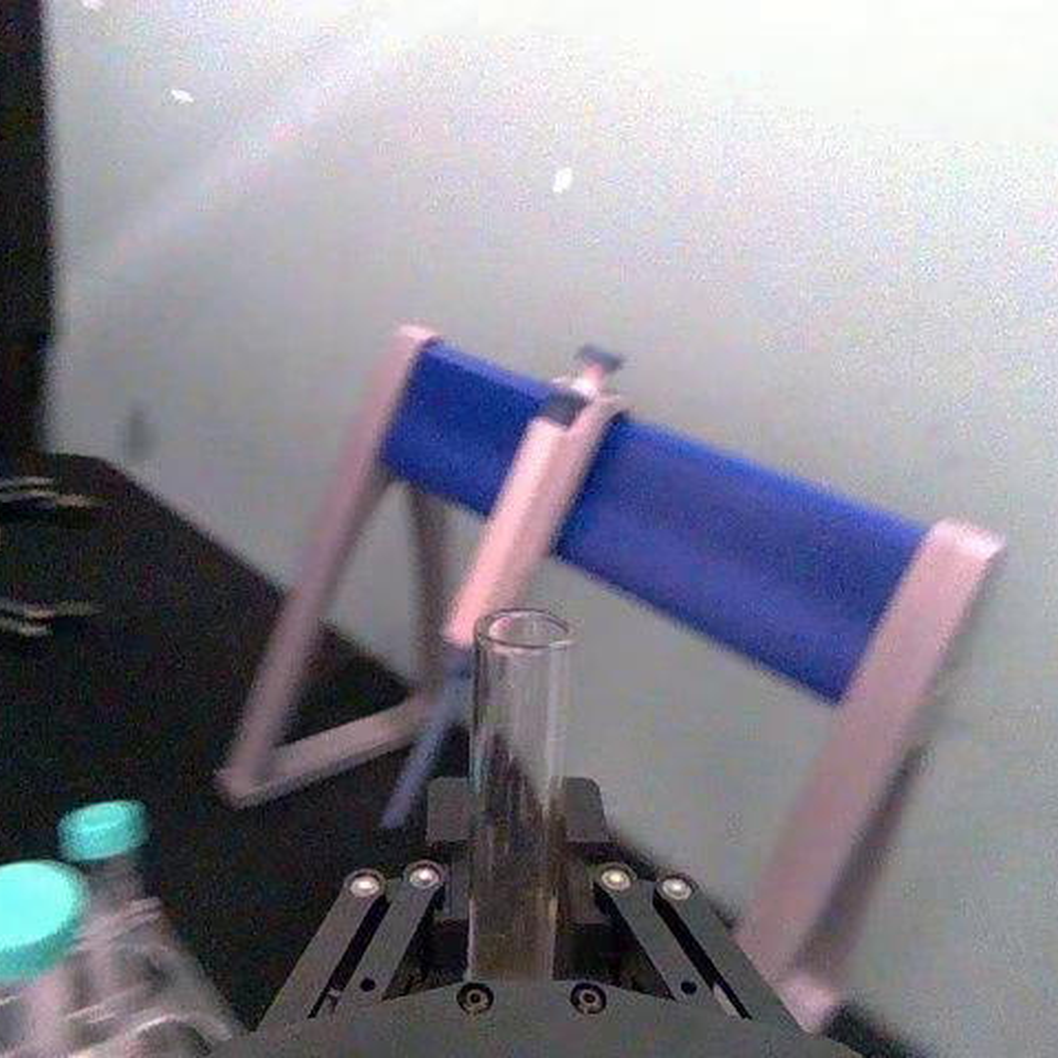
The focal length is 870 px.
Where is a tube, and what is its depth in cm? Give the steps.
Position in the image: (519, 644)
Edge pixels: (473, 793), (561, 796)
Span in pixels = sqrt((561 - 473)**2 + (796 - 793)**2) = 88 px
Actual span ~ 1.4 cm
Depth = focal length * actual span / span in pixels = 870 * 1.4 / 88 = 13.8 cm
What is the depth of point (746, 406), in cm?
44.3
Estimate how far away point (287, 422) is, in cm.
71.8
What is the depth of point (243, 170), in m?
0.709
